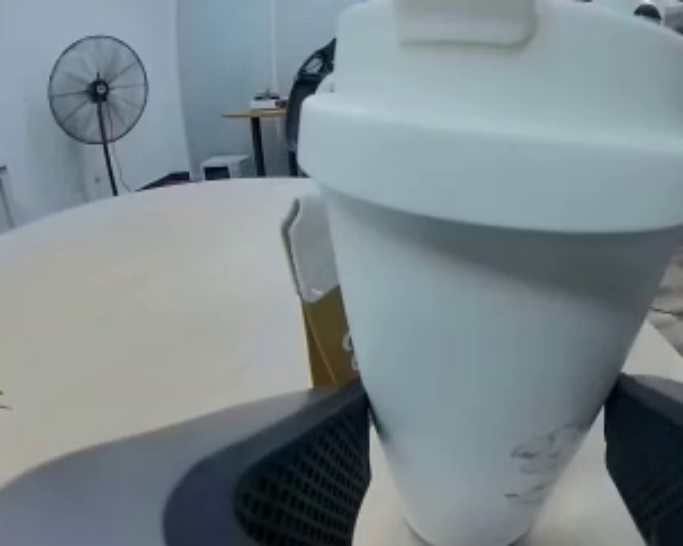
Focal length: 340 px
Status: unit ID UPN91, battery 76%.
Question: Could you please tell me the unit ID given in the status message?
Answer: The unit ID is UPN91.

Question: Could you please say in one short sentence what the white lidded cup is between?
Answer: The white lidded cup is between the two dark jaws of the gripper.

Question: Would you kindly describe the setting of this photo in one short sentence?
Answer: It is an indoor room with pale walls and a light-coloured table with a curved edge.

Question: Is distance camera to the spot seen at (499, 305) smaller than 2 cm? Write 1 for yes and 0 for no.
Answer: 0

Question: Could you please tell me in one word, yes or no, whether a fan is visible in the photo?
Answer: Yes

